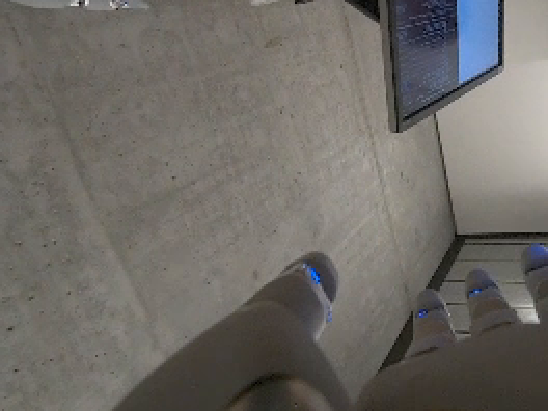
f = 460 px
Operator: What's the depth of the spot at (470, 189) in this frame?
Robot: Approximately 2513 millimetres
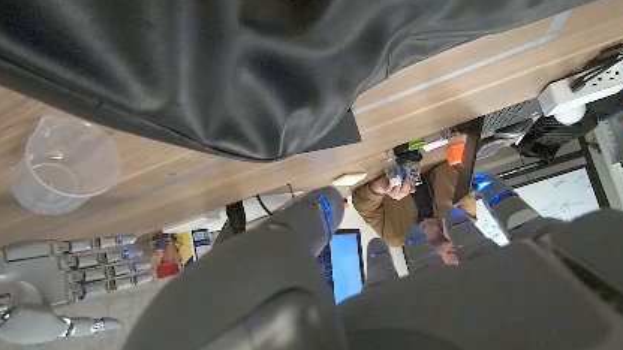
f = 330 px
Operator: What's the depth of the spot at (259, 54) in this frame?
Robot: Approximately 210 millimetres
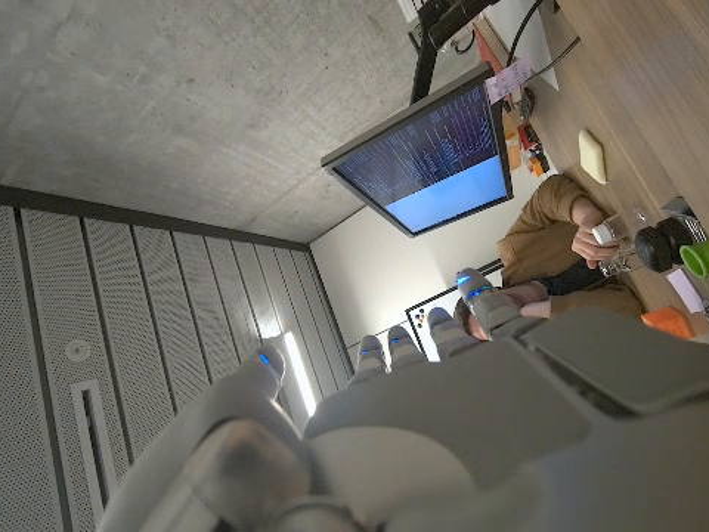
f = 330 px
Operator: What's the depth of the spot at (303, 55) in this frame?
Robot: Approximately 1214 millimetres
